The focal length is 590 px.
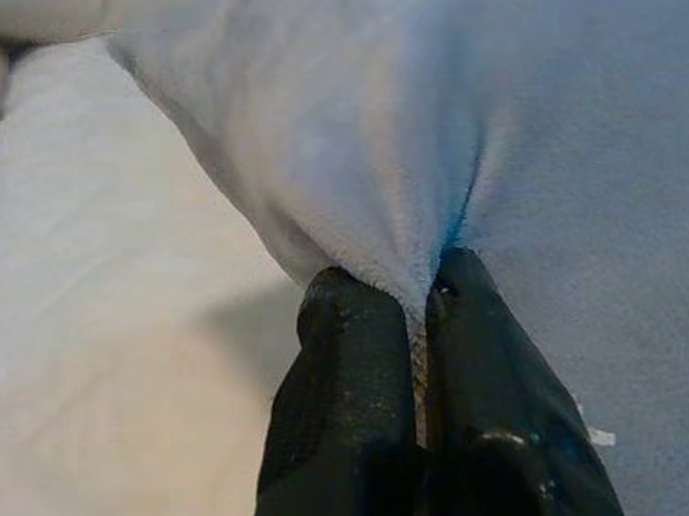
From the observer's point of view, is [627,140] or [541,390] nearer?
[541,390]

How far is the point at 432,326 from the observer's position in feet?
0.24

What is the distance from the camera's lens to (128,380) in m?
0.37

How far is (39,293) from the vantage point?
0.45 m

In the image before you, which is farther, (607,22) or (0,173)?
(0,173)

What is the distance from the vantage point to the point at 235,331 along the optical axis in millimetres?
384

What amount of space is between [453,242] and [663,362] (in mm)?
39

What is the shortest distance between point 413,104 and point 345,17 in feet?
0.15

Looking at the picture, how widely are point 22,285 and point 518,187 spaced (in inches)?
17.91

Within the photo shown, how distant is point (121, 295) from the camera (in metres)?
0.43

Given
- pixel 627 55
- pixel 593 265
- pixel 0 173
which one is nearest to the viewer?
pixel 593 265

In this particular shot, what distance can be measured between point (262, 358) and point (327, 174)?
287 mm

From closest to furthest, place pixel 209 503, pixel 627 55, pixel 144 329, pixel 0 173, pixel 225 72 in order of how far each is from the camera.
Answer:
pixel 627 55 → pixel 225 72 → pixel 209 503 → pixel 144 329 → pixel 0 173

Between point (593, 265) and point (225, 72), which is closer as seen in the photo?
point (593, 265)

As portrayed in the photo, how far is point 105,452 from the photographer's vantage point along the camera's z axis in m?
0.33

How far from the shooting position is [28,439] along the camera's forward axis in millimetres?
345

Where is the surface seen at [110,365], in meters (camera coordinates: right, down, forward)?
(-0.149, 0.069, 0.379)

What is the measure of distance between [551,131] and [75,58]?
3.026 ft

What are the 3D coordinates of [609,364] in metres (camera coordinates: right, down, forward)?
(0.043, 0.017, 0.093)

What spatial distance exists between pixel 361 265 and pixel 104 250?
44.4 cm

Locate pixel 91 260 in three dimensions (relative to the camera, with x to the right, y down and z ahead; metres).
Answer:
(-0.201, 0.002, 0.471)

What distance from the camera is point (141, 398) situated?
1.164 feet

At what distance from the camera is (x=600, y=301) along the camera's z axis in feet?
0.32
